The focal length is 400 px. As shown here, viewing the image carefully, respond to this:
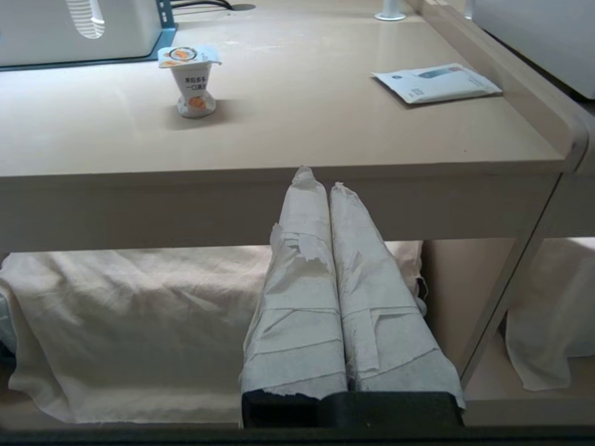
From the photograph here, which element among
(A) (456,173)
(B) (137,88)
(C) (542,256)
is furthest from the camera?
(C) (542,256)

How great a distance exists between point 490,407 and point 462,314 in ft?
0.819

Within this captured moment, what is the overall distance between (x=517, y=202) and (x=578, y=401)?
52.8cm

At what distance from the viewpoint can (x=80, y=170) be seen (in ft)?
1.170

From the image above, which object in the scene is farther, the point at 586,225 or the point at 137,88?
the point at 137,88

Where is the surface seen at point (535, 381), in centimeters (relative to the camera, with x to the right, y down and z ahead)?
(42.3, 28.1, 70.7)

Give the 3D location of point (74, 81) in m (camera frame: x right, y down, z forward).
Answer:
(-0.295, -0.187, 0.523)

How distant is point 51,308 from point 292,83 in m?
0.541

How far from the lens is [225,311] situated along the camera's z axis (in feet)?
2.167

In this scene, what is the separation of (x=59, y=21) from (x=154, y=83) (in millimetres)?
170

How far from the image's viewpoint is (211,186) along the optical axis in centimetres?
36.3

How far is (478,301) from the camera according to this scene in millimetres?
536

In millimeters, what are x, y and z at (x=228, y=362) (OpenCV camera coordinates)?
(-119, 241, 689)

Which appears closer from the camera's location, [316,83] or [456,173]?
[456,173]

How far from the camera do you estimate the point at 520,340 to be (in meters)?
0.723

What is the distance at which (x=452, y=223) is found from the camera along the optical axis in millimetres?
408

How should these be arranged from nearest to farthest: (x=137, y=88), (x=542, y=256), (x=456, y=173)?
(x=456, y=173) < (x=137, y=88) < (x=542, y=256)

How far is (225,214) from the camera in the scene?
386mm

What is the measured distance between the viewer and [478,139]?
0.383 metres

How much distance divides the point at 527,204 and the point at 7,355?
862 mm

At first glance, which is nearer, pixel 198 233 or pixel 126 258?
pixel 198 233

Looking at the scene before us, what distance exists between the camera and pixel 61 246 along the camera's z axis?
41.5cm

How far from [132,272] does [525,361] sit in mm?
714
